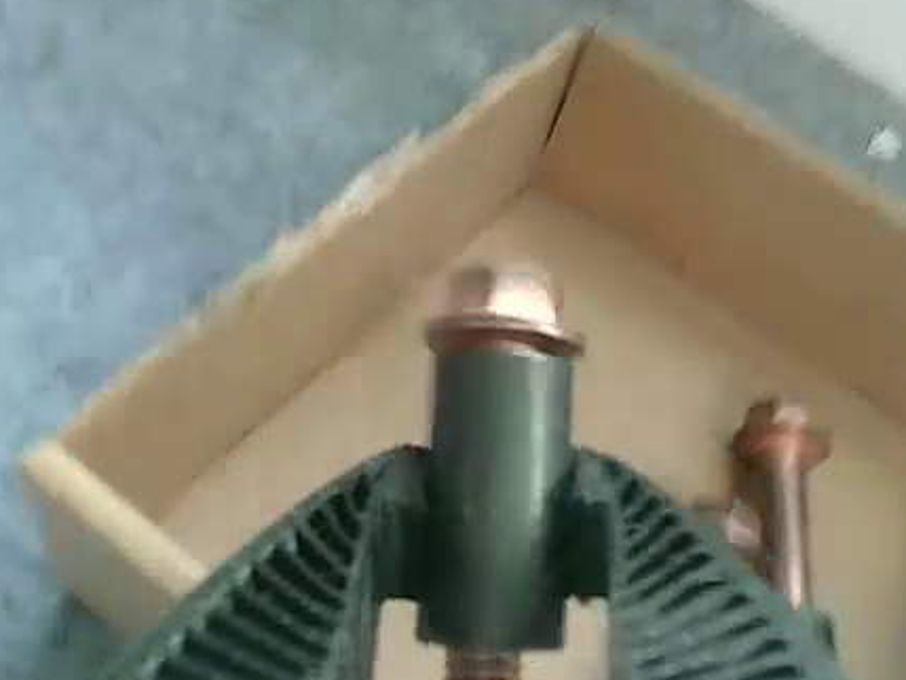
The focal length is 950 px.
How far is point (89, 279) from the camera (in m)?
0.20
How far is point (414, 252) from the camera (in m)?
0.21
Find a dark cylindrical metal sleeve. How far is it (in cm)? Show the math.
Position in the image: (503, 393)
Edges: (489, 649), (505, 343)
Apparent size = √((505 - 489)² + (649 - 343)²) = 306 px
Physical size ≈ 3.5 cm
Distance = focal length × physical size / apparent size = 950 × 3.5 / 306 = 10.9 cm
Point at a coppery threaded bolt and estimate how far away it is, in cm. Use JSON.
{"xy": [776, 442], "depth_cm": 20.2}
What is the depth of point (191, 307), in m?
0.21
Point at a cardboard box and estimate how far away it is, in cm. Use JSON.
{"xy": [733, 269], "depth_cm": 23.0}
